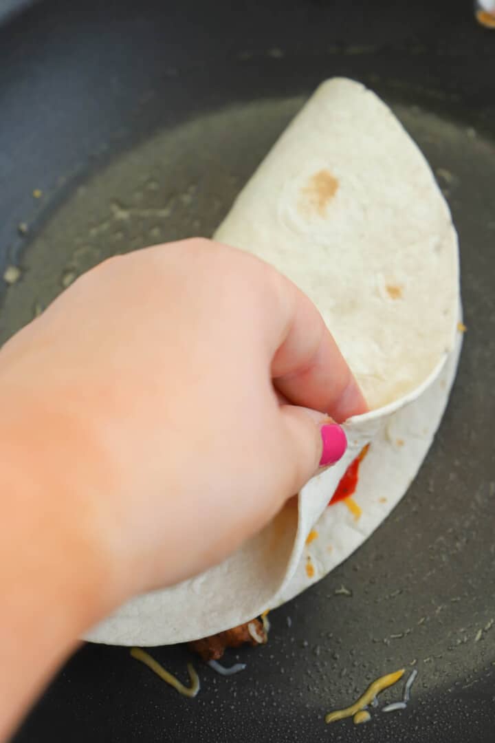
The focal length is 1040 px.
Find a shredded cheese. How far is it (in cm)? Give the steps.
Location: (366, 697)
Edges: (326, 722), (403, 669)
Size in the image = √((403 − 326)² + (722 − 669)²) = 93 px
True size ≈ 2.9 cm
Distance from the camera = focal length × true size / size in the image = 1040 × 2.9 / 93 = 32.4 cm
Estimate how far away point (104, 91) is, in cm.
42.2
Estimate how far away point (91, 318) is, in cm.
23.5
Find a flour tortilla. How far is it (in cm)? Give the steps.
Location: (376, 319)
Edges: (256, 614), (394, 119)
Size in the image = √((394 − 256)² + (614 − 119)²) = 514 px
True size ≈ 16.9 cm
Distance from the camera = focal length × true size / size in the image = 1040 × 16.9 / 514 = 34.2 cm
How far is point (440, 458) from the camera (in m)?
0.358
